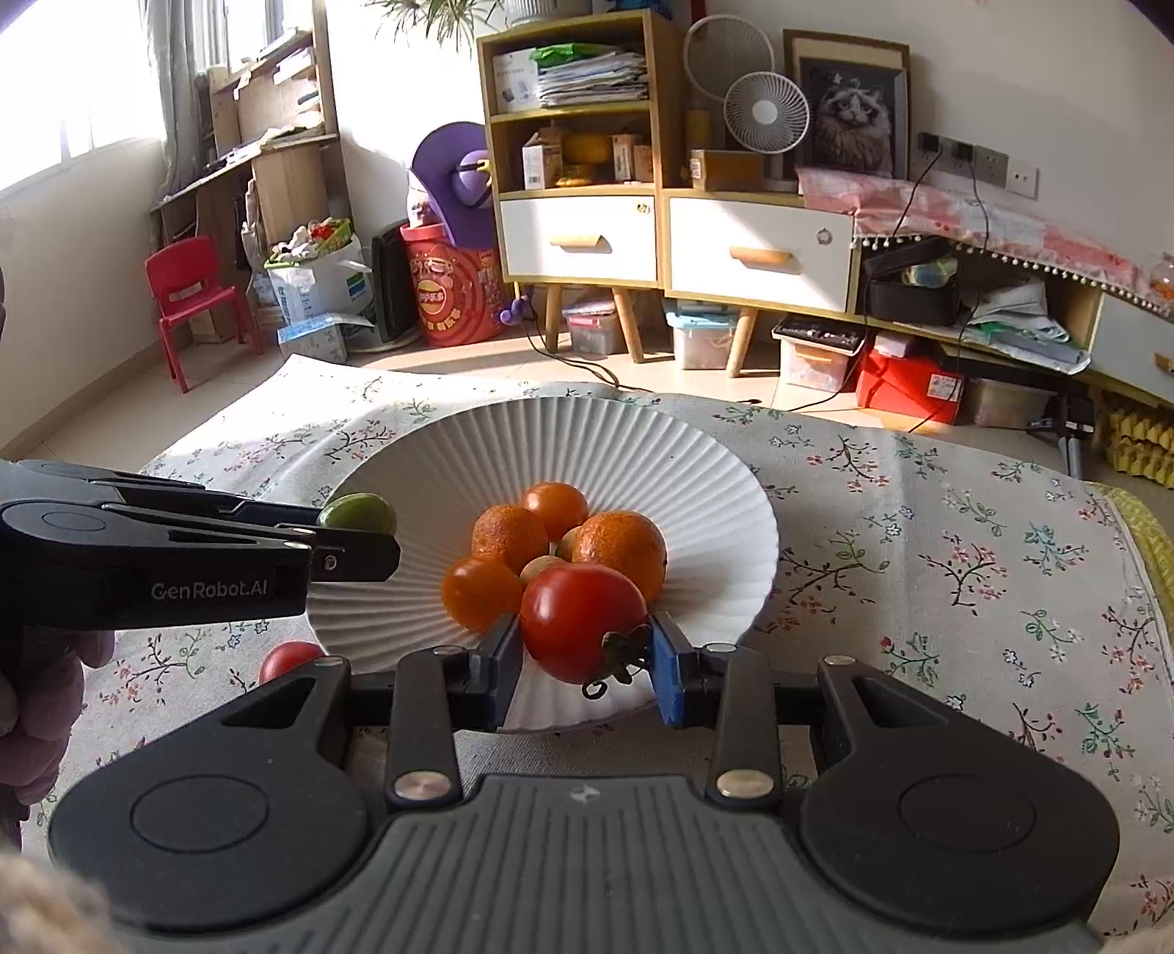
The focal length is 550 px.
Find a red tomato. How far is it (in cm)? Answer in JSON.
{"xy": [582, 619], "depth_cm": 13.2}
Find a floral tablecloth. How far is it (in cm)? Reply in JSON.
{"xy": [954, 558], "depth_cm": 23.4}
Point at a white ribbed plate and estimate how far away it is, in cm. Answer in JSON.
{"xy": [455, 456], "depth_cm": 29.1}
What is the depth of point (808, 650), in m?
0.204
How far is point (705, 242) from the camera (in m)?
0.944
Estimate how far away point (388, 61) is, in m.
1.142
